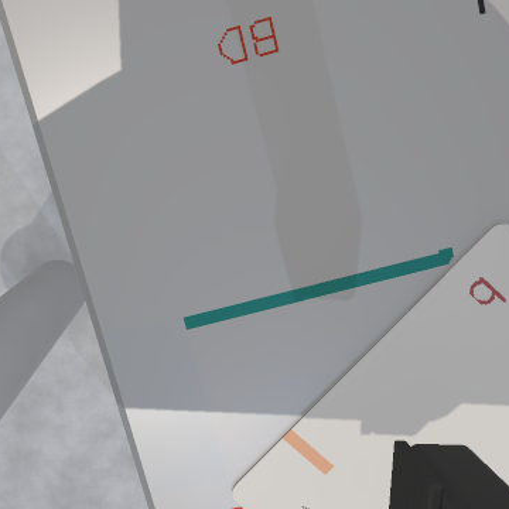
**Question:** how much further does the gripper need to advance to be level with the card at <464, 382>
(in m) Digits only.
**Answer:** 0.031

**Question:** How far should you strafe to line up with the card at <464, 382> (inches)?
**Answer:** right 2.5

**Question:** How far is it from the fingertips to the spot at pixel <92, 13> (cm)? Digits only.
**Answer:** 9.2

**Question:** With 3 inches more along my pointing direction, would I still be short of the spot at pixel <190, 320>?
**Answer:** Nope.

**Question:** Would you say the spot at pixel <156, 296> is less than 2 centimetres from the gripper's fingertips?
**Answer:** Nope.

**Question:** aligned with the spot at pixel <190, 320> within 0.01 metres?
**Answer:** Nope.

